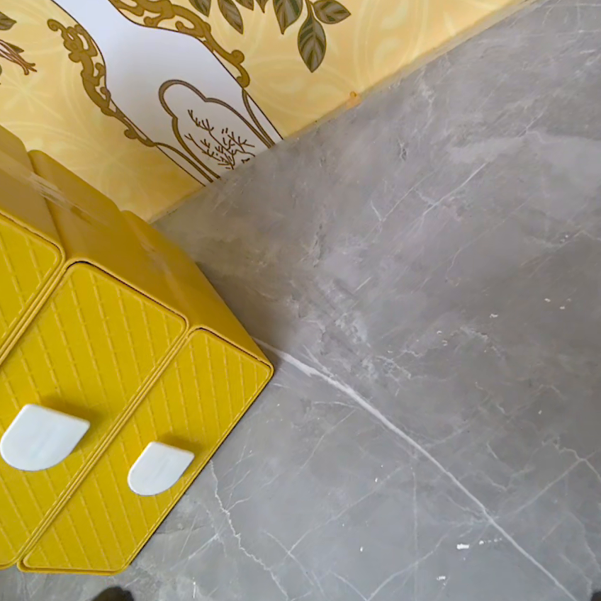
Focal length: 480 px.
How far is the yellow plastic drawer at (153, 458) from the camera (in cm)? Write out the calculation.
Physical size ≈ 18.4 cm
Opposite edges: (70, 571), (236, 347)
Size in the image = sqrt((236 - 70)^2 + (571 - 347)^2) = 279 px
Distance = focal length * physical size / size in the image = 480 * 18.4 / 279 = 31.7 cm
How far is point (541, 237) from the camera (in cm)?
26.7
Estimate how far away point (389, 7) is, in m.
0.392
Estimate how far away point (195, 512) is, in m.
0.334
